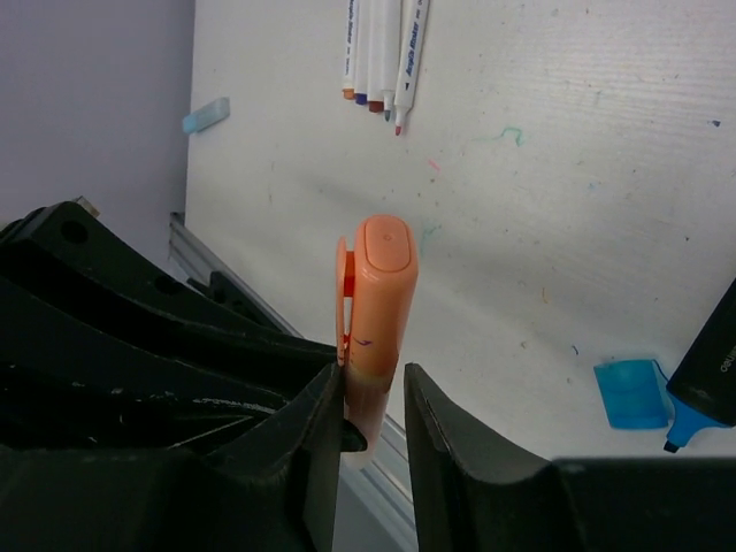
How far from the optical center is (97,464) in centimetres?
3.7

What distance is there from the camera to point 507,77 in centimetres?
25.6

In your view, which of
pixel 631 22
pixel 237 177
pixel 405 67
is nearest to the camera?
pixel 631 22

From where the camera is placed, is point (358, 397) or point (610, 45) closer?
point (358, 397)

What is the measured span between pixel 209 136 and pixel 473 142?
0.433 m

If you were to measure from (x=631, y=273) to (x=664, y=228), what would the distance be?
2.5 cm

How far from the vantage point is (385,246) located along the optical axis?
102mm

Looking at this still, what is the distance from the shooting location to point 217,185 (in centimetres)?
58.7

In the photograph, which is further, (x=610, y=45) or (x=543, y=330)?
(x=543, y=330)

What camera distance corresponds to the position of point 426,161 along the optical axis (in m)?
0.310

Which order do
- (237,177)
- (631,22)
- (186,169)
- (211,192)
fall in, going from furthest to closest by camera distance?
(186,169)
(211,192)
(237,177)
(631,22)

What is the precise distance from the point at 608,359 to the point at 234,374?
18.1cm

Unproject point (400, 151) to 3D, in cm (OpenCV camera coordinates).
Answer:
(1.7, -9.5, 32.7)

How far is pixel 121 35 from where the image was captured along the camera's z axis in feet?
1.921

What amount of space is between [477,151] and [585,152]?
6.8 cm

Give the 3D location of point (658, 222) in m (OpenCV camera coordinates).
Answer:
(0.129, -0.028, 0.205)

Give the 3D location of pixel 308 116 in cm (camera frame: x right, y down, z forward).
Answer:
(-6.3, -15.3, 41.3)

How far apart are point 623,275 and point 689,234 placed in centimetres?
3.3

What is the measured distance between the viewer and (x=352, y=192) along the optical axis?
37.5 cm

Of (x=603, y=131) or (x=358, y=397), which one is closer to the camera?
(x=358, y=397)

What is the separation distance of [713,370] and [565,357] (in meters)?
0.073

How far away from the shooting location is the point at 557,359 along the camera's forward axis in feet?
0.817

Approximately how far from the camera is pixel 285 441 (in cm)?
8.7
